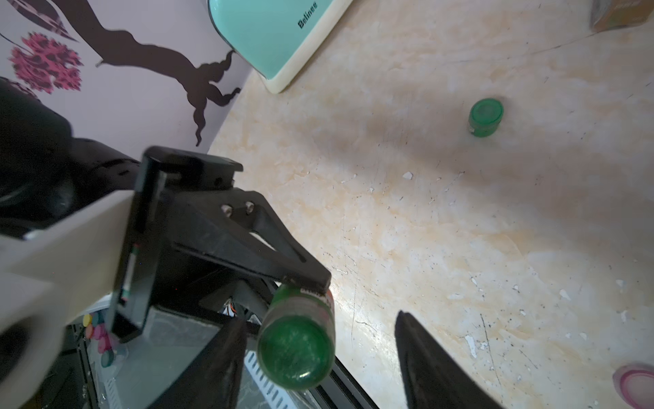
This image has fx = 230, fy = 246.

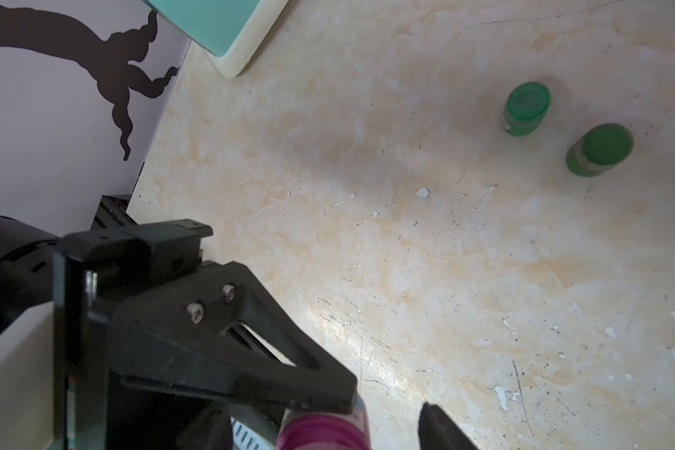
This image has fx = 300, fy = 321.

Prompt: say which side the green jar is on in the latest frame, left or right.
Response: right

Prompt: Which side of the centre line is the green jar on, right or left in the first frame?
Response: right

